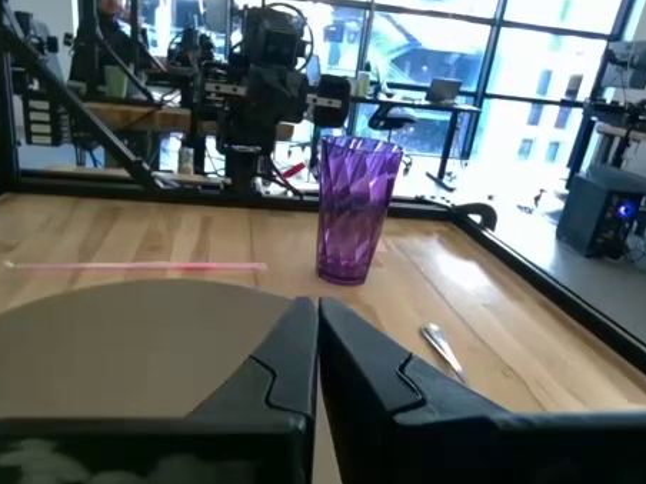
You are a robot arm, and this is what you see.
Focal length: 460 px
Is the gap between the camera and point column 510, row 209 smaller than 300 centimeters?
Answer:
No.
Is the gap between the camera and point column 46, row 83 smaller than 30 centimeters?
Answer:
No.
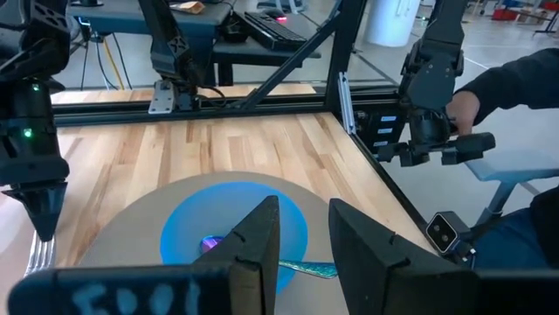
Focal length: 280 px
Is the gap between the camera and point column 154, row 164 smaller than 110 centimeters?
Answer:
Yes.
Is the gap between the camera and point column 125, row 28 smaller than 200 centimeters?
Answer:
Yes.
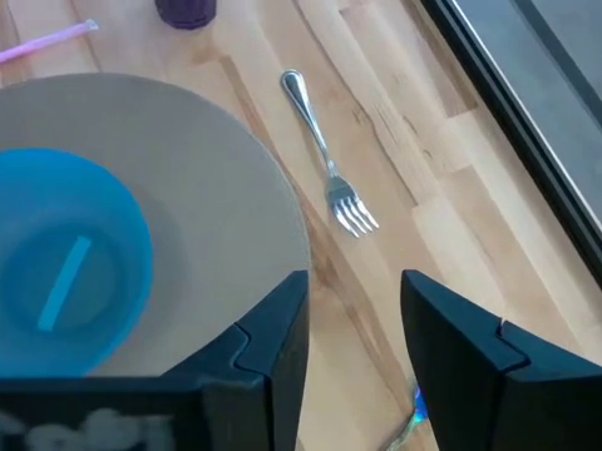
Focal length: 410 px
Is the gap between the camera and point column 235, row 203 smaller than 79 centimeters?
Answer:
Yes.
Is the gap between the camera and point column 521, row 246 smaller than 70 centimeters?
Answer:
Yes.
